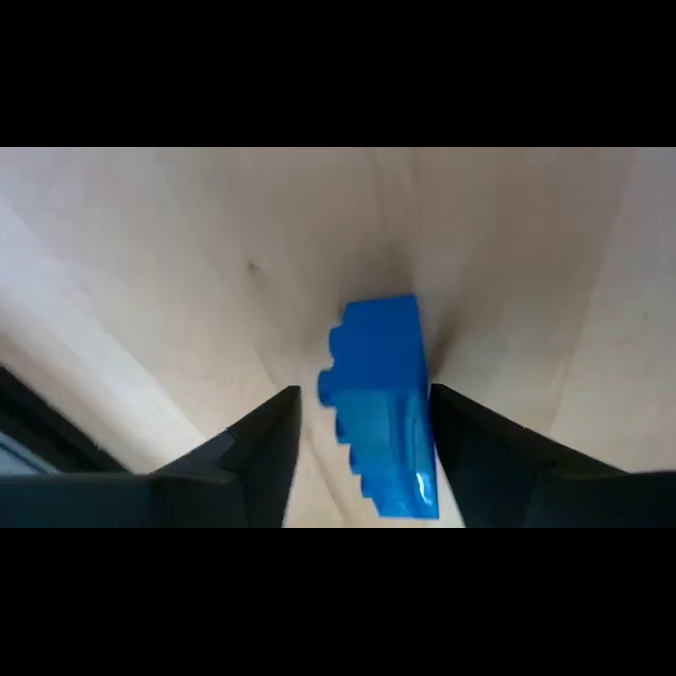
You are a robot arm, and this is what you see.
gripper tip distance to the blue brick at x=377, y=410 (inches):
1.2
